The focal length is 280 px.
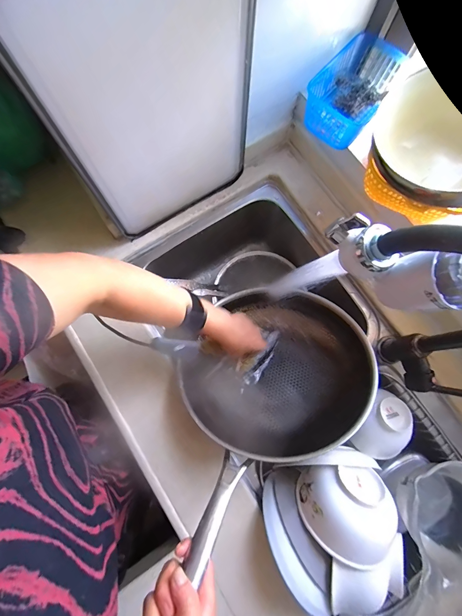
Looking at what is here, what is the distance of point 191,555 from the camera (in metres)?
0.308

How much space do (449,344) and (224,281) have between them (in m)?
0.453

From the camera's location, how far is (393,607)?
1.495 ft

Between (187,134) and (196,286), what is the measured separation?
299 mm

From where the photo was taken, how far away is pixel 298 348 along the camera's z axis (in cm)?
57.0

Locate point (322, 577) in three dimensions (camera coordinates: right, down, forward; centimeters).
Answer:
(12.8, 37.9, 39.5)

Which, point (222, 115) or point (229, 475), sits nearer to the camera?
point (229, 475)

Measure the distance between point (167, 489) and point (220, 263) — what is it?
53.0 centimetres

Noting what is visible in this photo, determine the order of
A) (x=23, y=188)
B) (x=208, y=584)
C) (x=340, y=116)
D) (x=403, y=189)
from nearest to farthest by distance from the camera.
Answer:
(x=208, y=584), (x=403, y=189), (x=340, y=116), (x=23, y=188)

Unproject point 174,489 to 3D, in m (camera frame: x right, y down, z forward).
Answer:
(-0.091, 0.293, 0.454)

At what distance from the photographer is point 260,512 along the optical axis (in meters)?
0.456

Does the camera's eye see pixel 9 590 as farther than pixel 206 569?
No

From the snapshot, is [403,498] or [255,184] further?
[255,184]

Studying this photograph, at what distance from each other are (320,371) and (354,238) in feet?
0.997

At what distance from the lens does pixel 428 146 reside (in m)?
0.439

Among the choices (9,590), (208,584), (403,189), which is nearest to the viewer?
(9,590)

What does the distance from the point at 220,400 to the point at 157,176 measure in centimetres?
40.7

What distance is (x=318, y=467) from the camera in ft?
1.447

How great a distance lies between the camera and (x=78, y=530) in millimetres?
226

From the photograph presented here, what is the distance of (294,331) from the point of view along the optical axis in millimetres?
588

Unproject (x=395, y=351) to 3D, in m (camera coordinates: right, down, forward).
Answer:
(0.297, 0.079, 0.505)

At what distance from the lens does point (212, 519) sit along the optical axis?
33.0cm

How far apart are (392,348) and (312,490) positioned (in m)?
0.277
